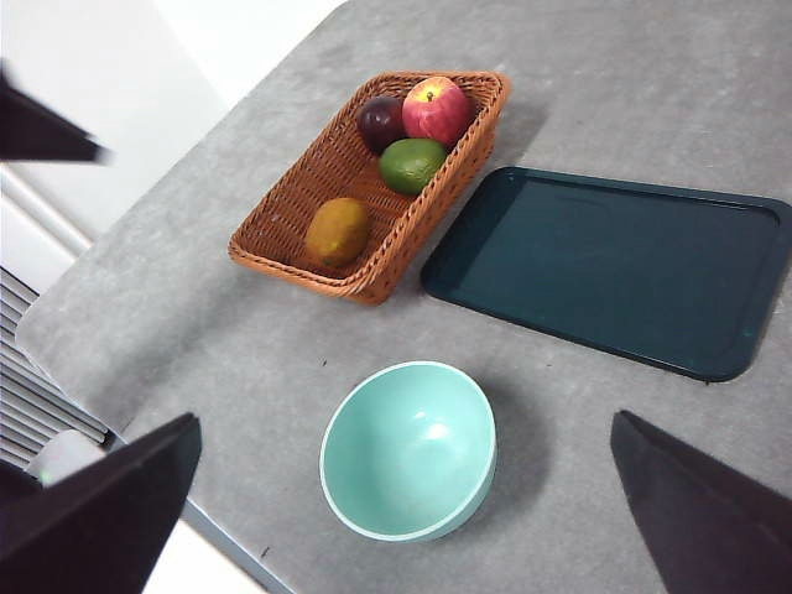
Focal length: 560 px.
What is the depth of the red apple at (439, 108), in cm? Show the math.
True size ≈ 6.0 cm
Edge pixels: (421, 136), (455, 85)
Size in the image = √((455 − 421)² + (136 − 85)²) = 61 px
Distance from the camera = focal length × true size / size in the image = 560 × 6.0 / 61 = 55.1 cm
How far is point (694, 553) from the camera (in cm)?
9.3
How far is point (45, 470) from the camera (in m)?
0.541
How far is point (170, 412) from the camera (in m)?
0.529
